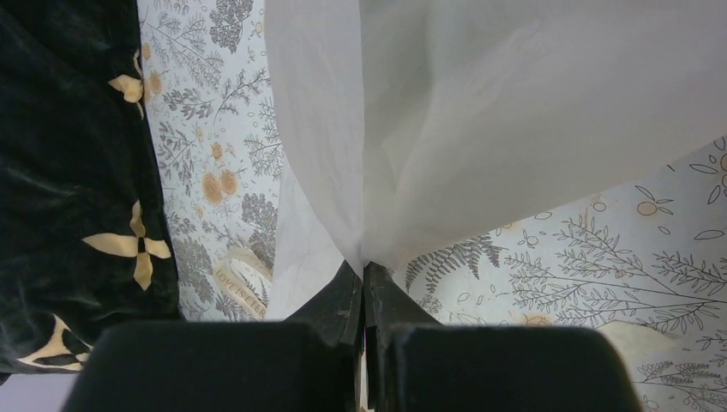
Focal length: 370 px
nearer the camera, the spot at (201,293) or the spot at (580,87): the spot at (580,87)
the spot at (51,173)/the spot at (394,316) farther from lens: the spot at (51,173)
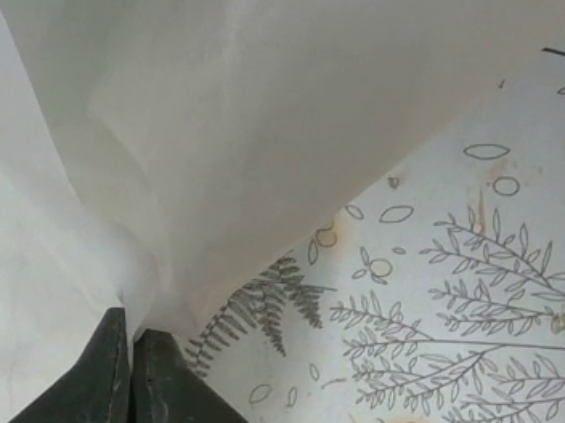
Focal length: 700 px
nearer the camera, the spot at (87,422) or the spot at (336,295): the spot at (87,422)
the spot at (270,346)/the spot at (369,13) farther from lens: the spot at (270,346)
